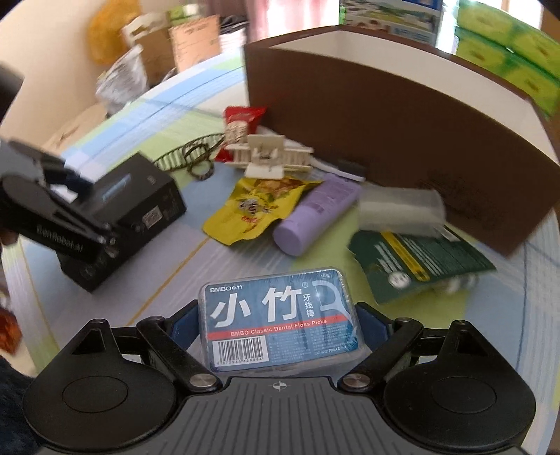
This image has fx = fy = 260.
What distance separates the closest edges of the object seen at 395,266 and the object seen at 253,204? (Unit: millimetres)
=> 51
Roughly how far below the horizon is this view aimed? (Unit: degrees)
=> 52
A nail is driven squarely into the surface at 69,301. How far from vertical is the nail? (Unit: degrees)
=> 0
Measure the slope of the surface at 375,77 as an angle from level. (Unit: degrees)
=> 89
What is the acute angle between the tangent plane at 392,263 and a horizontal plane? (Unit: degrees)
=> 25
